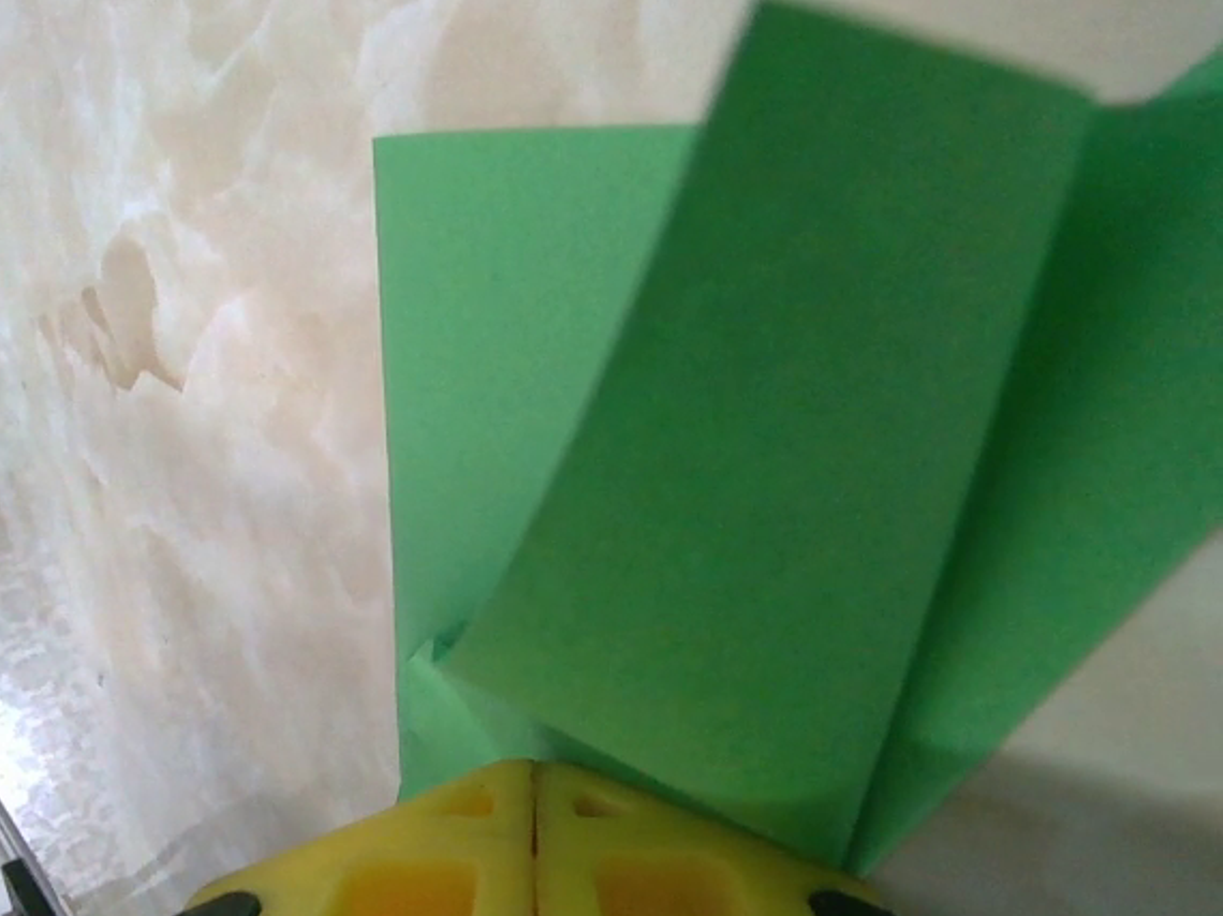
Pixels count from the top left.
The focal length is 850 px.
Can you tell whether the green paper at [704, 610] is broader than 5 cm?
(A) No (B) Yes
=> (A) No
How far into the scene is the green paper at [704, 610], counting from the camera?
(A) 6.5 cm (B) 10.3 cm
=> (A) 6.5 cm
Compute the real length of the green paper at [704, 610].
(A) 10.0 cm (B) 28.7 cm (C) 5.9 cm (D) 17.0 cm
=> (C) 5.9 cm
